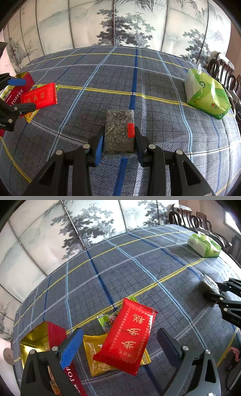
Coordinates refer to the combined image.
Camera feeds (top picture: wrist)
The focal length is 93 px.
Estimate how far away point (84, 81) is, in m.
0.204
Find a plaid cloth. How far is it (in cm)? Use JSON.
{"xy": [150, 84], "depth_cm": 19.9}
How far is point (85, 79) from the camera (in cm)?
20.9
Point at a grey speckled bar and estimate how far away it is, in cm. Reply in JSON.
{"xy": [119, 132], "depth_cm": 9.9}
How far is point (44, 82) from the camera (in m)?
0.212
